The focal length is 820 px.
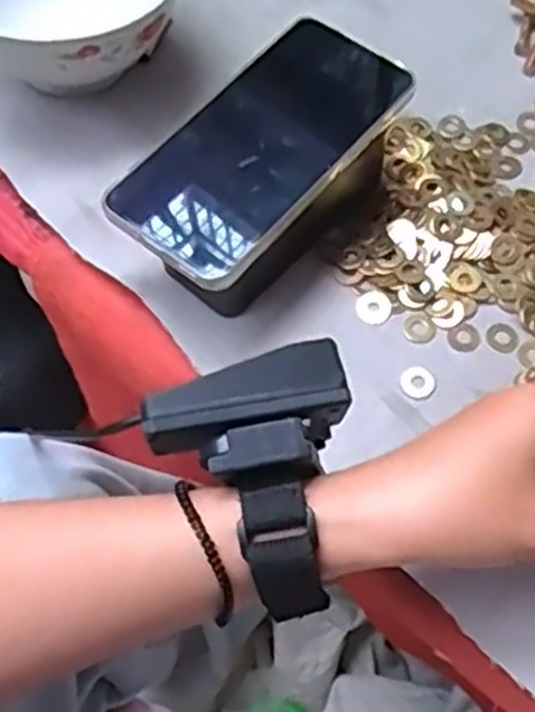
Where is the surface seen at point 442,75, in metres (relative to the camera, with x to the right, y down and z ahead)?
(0.110, -0.175, 0.518)

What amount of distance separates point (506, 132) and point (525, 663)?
12.23 inches

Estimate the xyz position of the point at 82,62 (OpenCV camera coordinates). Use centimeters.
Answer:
(-9.6, -15.3, 44.3)

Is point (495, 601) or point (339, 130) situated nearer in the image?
point (495, 601)

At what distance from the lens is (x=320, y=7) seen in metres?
0.55

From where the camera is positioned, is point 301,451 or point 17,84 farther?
point 17,84

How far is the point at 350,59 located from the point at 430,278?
11.9cm

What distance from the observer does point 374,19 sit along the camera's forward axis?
0.55 m

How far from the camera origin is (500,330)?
0.42 meters

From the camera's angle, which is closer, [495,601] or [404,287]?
[495,601]

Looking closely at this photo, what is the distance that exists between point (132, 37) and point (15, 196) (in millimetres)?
107

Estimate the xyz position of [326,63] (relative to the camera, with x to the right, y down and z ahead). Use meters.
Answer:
(0.030, -0.149, 0.427)

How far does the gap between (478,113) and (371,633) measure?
1.335 feet

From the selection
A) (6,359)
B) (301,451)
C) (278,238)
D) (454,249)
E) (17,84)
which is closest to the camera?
(301,451)

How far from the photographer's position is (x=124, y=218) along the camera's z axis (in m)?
0.40

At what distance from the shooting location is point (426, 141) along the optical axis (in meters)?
0.48

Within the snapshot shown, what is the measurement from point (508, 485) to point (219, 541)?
0.323 ft

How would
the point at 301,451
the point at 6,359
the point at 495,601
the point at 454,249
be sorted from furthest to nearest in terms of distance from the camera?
the point at 6,359
the point at 454,249
the point at 495,601
the point at 301,451

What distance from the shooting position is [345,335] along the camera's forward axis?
1.394ft

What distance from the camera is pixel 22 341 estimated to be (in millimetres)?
562

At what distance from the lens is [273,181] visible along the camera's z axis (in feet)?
1.32

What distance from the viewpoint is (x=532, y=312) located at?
16.85 inches
